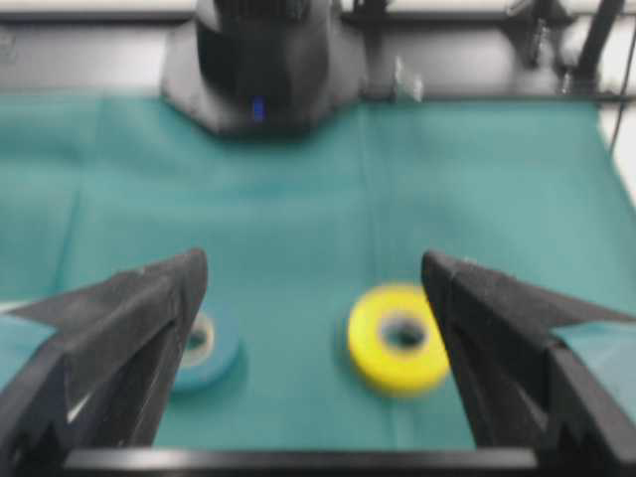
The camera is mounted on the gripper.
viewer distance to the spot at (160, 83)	60.5 cm.
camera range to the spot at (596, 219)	53.2 cm.
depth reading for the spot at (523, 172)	56.3 cm.
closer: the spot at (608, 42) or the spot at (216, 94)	The spot at (216, 94).
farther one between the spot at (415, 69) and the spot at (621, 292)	The spot at (415, 69).
